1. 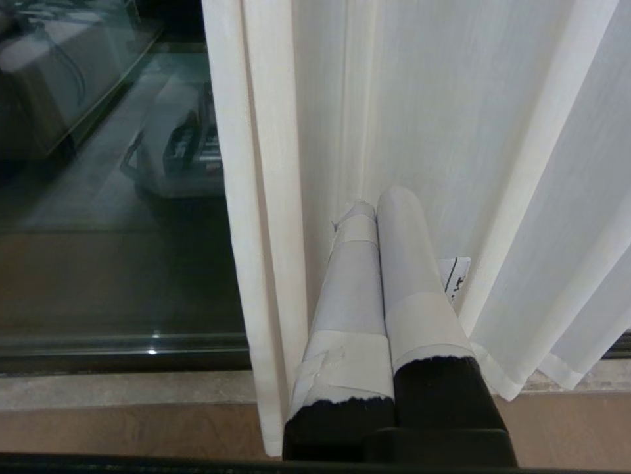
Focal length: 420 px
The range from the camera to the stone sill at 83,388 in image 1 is 1.032 metres.
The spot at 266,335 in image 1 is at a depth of 0.573 metres.
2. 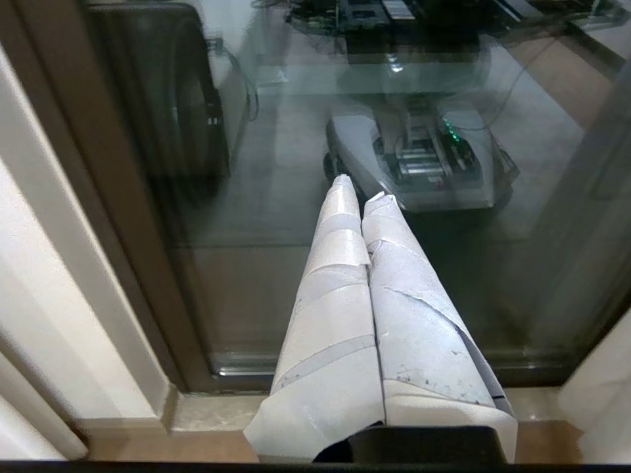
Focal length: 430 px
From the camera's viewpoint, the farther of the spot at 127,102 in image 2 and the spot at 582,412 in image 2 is the spot at 582,412 in image 2.
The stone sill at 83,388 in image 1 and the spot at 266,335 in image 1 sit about 0.709 metres from each other.
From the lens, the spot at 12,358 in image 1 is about 1.045 metres away.
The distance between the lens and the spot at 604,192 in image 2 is 0.674 metres.
